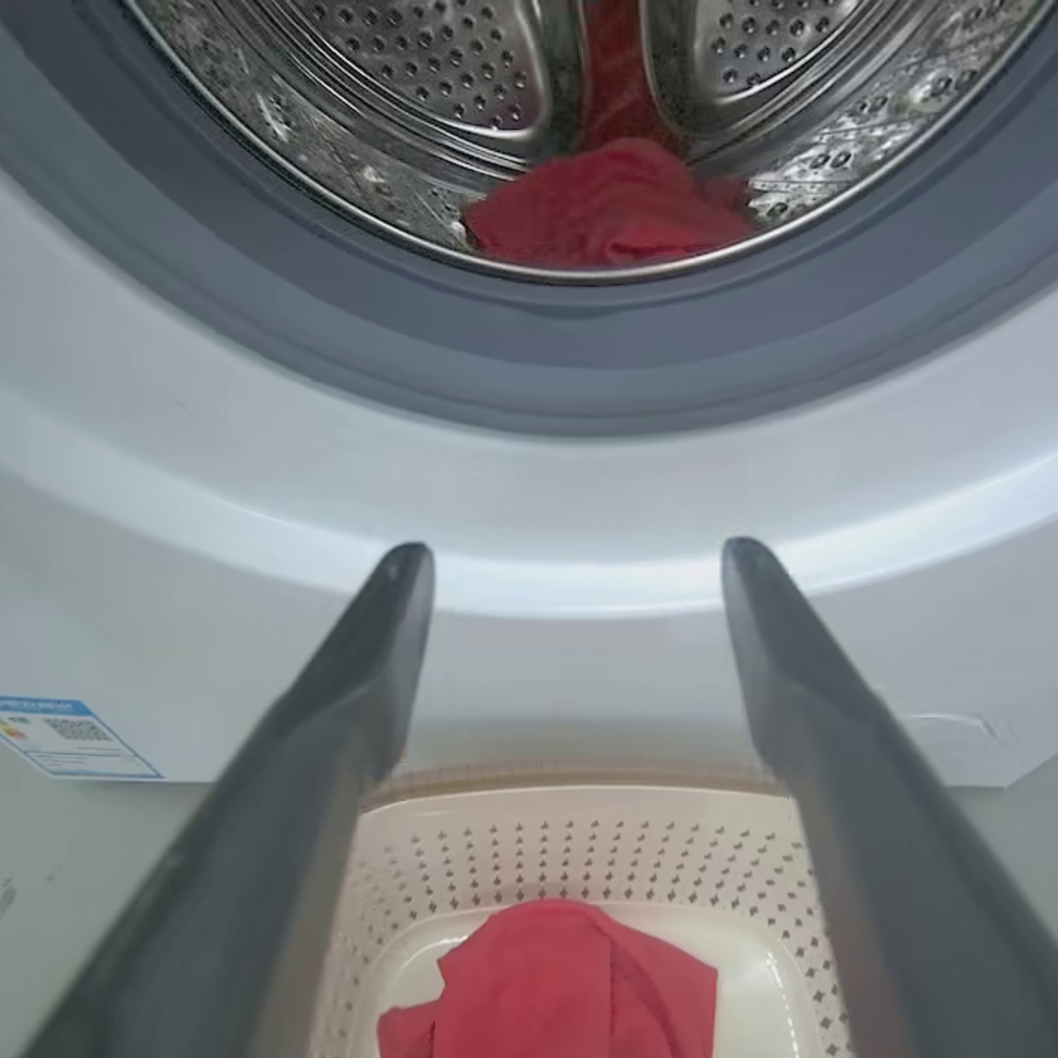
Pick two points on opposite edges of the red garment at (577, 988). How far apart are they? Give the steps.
Real size ~ 14.9 cm
Edge pixels: (444, 988), (715, 988)
Apparent size = 715 - 444 = 271 px
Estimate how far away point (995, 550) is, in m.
0.267
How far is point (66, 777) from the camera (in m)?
0.440
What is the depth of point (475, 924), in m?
0.409
